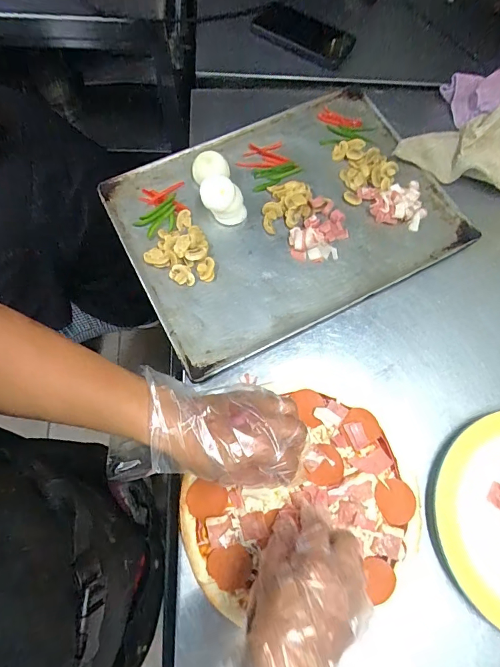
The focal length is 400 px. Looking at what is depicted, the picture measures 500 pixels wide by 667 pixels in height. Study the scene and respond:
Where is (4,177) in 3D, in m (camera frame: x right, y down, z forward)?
(-0.659, -0.418, 1.072)

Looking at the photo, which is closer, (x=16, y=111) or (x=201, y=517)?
(x=201, y=517)

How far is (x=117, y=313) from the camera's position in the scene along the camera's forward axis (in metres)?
1.079

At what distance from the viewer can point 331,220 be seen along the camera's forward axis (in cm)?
57.6

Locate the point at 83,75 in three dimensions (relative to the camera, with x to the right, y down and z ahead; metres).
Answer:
(-0.384, -0.593, 0.918)

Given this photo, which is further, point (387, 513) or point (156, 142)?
point (156, 142)

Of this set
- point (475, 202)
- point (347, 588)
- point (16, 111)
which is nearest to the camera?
point (347, 588)

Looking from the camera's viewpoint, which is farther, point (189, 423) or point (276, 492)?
point (276, 492)

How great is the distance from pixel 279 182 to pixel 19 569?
21.53 inches

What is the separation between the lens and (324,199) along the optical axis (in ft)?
1.930

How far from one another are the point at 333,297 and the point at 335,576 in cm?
32.7

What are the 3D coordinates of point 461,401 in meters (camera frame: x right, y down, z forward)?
(0.270, 0.087, 0.511)

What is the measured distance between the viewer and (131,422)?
13.46 inches

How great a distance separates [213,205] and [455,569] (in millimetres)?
523

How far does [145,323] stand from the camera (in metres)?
1.121

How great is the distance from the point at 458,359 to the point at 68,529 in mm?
495

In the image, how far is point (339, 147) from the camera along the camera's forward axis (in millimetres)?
630

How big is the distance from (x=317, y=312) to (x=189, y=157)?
1.015 feet

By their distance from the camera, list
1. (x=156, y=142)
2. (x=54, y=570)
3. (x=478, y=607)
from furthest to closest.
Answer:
(x=156, y=142) → (x=478, y=607) → (x=54, y=570)

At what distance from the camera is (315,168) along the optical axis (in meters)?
0.615

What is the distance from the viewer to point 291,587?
12.47 inches

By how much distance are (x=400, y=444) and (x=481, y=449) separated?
0.094 m

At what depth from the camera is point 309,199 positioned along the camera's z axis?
1.914 feet
